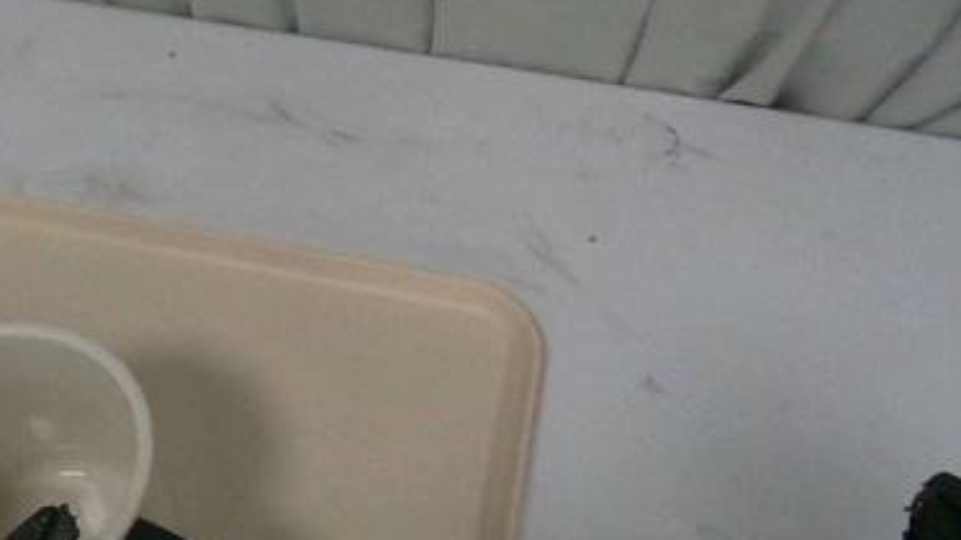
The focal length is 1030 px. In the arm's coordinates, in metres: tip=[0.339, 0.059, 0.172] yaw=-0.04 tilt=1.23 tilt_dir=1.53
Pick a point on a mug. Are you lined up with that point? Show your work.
Mug: pixel (3, 423)
Going straight down, the gripper lands: below the image
Gap right in the image ≈ -0.131 m
Gap up in the image ≈ 0.141 m
Image right, in the arm's axes = (cos(yaw), sin(yaw)) = (cos(-0.04), sin(-0.04)) = (0.999, -0.040)
Image up, in the arm's axes = (-sin(yaw), cos(yaw)) = (0.040, 0.999)
Move = gap right * image right + gap up * image up = -0.131 * (0.999, -0.040) + 0.141 * (0.040, 0.999) = (-0.125, 0.146) m
Target = tip + move = (0.339, 0.059) + (-0.125, 0.146) = (0.214, 0.205) m
Length of the move = sqrt((-0.125)^2 + 0.146^2) = 0.192 m
Lined up (within 0.02 m)? 0.192 >= 0.02, so no
